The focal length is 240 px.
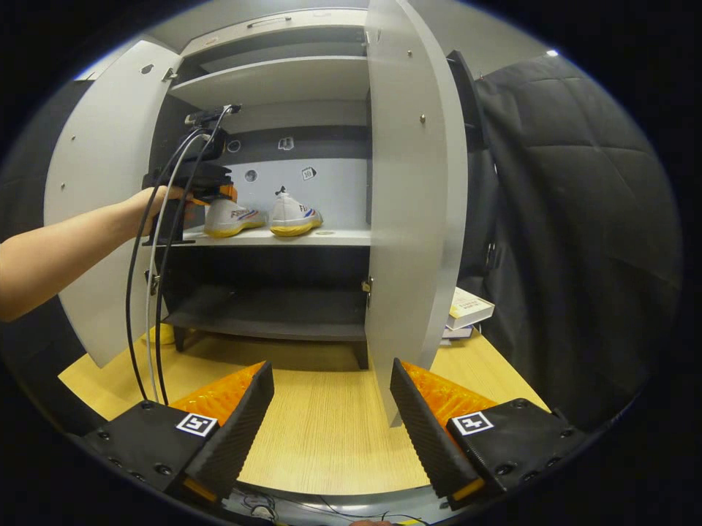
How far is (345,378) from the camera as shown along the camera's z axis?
1.422 ft

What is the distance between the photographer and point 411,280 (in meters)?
0.205

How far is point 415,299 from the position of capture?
192 millimetres

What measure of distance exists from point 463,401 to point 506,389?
517 mm

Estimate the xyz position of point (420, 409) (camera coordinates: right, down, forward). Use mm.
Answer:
(34, 75, 84)

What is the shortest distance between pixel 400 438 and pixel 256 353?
38.6 centimetres

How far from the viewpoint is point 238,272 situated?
0.645 meters

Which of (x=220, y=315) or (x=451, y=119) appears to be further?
(x=220, y=315)

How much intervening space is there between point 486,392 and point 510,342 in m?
0.547

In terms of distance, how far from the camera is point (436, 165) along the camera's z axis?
143 millimetres

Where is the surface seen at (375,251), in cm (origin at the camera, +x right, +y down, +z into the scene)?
(3.8, -2.0, 35.9)

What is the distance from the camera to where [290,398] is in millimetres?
361

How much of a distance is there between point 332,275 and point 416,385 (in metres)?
0.566

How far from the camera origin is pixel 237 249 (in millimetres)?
624

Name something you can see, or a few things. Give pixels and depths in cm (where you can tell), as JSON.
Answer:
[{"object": "black quilted cloth", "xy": [564, 219]}, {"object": "wooden table", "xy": [316, 437], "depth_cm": 27.5}]

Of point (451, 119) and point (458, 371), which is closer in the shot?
point (451, 119)

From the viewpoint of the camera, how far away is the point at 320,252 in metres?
0.644
